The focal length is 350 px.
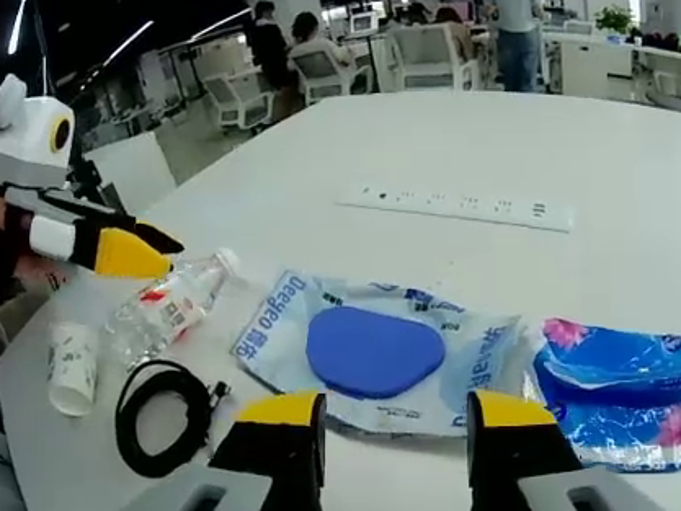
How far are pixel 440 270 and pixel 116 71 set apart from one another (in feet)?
19.59

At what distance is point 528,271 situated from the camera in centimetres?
27.7

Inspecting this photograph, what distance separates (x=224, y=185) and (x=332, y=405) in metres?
0.53

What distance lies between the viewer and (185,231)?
1.716 feet

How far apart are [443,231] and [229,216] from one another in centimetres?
32.7

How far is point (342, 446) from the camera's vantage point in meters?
0.20

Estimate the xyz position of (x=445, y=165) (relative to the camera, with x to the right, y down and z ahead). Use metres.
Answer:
(0.151, -0.132, 0.478)

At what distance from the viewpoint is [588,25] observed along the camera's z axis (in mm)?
2538

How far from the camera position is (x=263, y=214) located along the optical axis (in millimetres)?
490

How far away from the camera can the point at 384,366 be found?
0.23m

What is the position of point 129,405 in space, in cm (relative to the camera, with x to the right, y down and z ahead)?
(-19.9, 13.8, 25.3)

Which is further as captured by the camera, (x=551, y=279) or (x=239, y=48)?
(x=239, y=48)

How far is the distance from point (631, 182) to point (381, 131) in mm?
474

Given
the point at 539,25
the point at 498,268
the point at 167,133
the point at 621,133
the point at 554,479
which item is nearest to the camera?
the point at 554,479

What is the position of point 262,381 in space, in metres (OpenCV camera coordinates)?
(-0.065, 0.101, 0.262)

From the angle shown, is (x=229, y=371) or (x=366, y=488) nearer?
(x=366, y=488)

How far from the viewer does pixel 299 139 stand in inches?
29.48

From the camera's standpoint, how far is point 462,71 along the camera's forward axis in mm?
2102

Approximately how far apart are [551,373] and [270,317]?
22.2 cm

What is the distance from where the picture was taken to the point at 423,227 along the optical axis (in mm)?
369

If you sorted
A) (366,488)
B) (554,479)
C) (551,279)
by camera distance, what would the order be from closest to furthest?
(554,479) < (366,488) < (551,279)

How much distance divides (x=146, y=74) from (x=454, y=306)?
5.99m

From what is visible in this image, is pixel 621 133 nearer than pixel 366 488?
No
